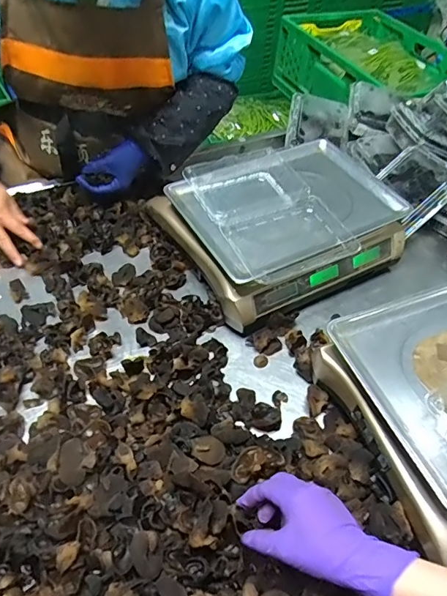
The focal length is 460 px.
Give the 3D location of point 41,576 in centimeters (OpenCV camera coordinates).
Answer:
(-18.0, 27.5, 45.0)

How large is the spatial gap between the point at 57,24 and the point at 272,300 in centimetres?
52.1

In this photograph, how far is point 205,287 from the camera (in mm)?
769

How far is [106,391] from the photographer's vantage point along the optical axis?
0.620m

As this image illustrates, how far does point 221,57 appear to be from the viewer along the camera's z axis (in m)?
0.820

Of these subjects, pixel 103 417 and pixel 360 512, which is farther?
pixel 103 417

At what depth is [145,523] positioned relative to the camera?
1.534 feet

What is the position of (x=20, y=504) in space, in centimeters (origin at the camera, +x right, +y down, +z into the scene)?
(-21.3, 21.7, 48.0)

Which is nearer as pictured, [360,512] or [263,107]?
[360,512]

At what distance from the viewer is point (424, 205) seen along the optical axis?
0.820 metres

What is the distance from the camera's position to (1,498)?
18.93 inches

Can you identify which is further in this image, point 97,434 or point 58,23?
point 58,23

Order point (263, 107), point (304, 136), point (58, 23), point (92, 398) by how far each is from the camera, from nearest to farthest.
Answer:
point (92, 398) < point (58, 23) < point (304, 136) < point (263, 107)

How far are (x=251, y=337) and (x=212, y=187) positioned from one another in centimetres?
27.2

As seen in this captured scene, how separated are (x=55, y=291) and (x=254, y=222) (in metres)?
0.338

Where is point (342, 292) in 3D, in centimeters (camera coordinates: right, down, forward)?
(20.4, -0.9, 78.2)

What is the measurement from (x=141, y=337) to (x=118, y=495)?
25.9 cm

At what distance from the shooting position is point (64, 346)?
2.204 ft

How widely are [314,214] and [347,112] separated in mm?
418

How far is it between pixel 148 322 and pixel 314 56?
1083 millimetres

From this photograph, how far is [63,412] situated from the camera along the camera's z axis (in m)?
0.589

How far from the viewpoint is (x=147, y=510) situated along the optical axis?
0.473 metres

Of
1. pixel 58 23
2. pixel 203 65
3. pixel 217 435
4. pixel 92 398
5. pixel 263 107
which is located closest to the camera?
pixel 217 435
